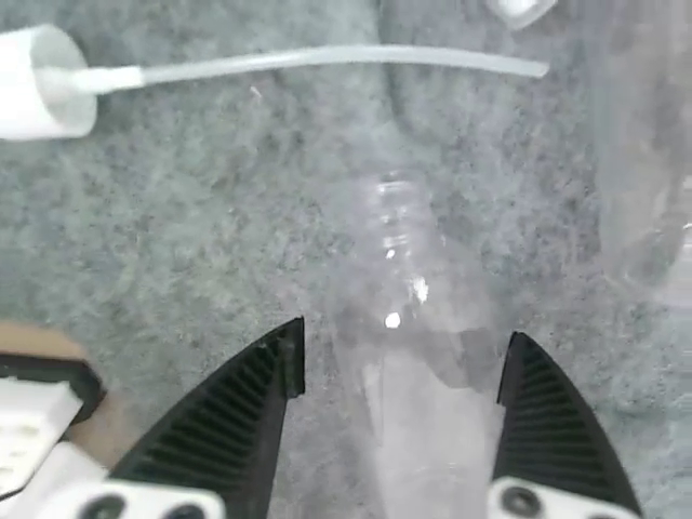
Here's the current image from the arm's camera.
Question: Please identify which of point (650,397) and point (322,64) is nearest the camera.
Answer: Point (322,64)

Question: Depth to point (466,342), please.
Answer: 15.6 centimetres

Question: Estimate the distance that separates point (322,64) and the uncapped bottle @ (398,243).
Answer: 5.2 centimetres

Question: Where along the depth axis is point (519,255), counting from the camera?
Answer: 14.5 centimetres

